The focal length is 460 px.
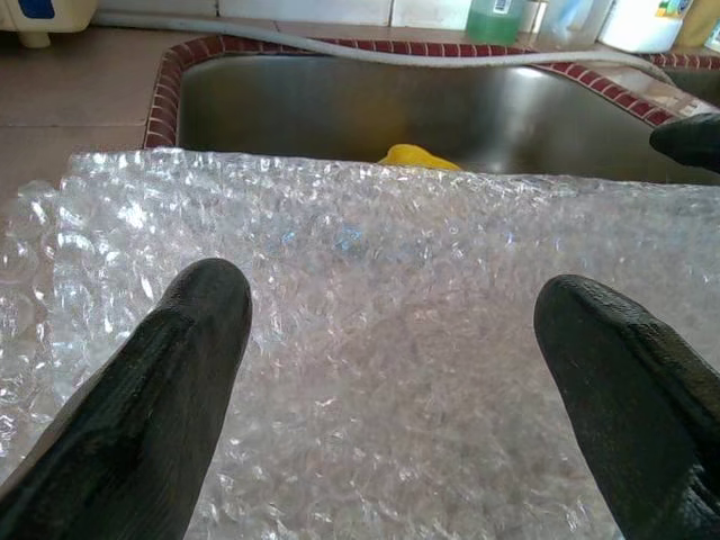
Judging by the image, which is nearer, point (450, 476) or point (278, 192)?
point (450, 476)

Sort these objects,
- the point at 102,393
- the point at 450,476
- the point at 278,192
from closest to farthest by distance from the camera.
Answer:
the point at 102,393, the point at 450,476, the point at 278,192

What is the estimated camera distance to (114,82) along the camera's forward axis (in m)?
0.314

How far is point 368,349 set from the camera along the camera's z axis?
12.6cm

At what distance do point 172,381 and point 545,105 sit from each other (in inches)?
20.88

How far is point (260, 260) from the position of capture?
0.424 ft

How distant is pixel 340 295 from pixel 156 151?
0.065m

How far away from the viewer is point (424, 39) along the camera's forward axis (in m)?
0.493

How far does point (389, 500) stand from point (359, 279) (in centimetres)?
5.9

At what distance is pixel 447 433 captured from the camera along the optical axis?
0.366 ft

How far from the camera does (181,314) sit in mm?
75

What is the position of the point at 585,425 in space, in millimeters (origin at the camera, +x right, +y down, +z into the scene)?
(41, 28, 83)

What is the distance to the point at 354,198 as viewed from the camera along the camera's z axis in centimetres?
14.1

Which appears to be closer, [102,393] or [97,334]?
[102,393]

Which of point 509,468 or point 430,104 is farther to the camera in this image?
point 430,104

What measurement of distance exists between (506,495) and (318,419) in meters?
0.047

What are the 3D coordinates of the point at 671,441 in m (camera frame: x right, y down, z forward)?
(0.043, 0.023, 0.062)

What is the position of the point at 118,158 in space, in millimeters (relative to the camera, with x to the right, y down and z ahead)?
(-67, -31, 125)

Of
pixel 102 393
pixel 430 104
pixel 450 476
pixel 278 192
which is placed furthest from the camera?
pixel 430 104

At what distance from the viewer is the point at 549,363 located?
9.8cm

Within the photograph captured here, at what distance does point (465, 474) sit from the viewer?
10.6 centimetres

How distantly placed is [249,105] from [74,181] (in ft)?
1.118

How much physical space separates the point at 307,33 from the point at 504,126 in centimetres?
24.3
